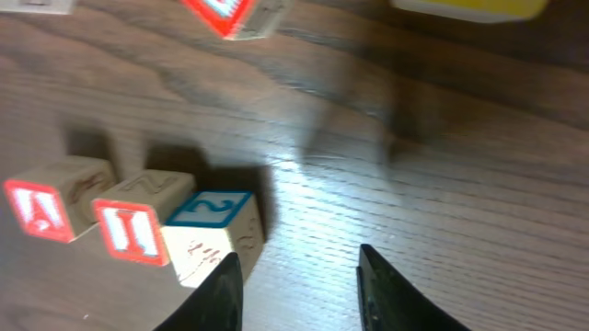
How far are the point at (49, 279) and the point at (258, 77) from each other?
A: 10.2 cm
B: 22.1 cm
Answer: B
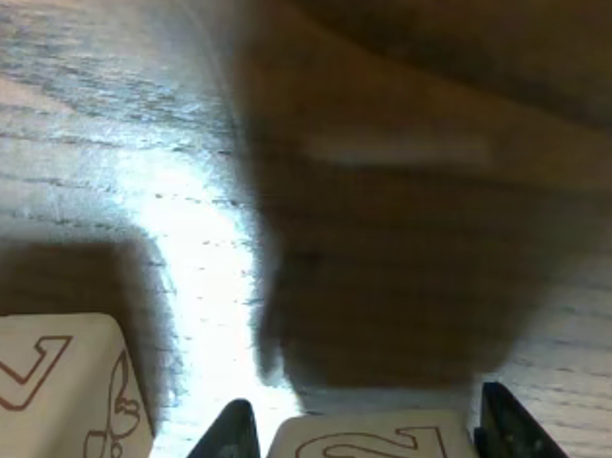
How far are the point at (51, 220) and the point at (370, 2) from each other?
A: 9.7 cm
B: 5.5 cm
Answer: B
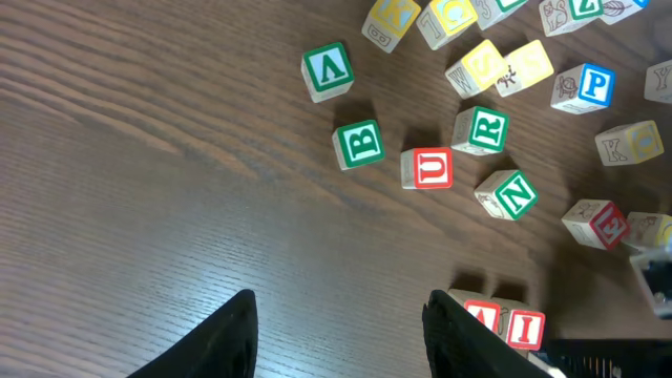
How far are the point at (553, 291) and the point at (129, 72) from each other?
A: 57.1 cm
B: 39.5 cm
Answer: B
